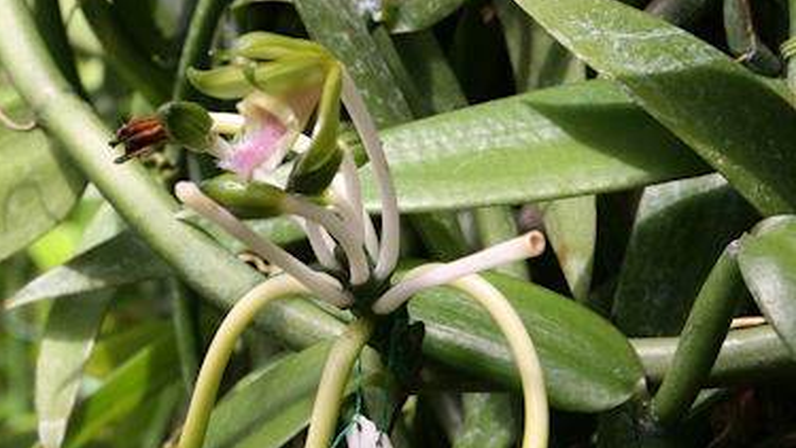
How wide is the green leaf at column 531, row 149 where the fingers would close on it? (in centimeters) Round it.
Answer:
3 centimeters.
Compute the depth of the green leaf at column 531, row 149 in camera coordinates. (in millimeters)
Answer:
452 millimeters.
